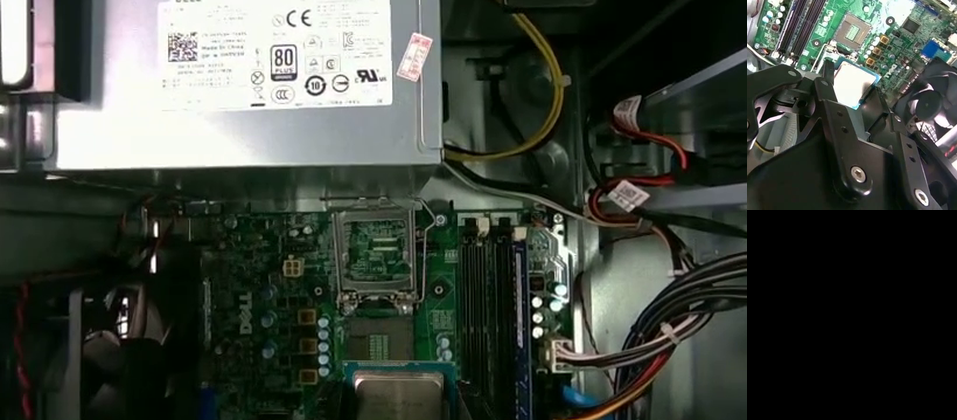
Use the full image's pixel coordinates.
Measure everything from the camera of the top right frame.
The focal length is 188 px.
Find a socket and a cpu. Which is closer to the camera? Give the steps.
Socket: at (853, 29), depth: about 25.5 cm
Cpu: at (853, 81), depth: about 14.8 cm
Compare the depths: 14.8 < 25.5
Closer to the camera: cpu
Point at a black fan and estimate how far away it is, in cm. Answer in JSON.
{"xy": [936, 109], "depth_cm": 19.7}
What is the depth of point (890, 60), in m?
0.284
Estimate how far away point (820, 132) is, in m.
0.083
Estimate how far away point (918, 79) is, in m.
0.244
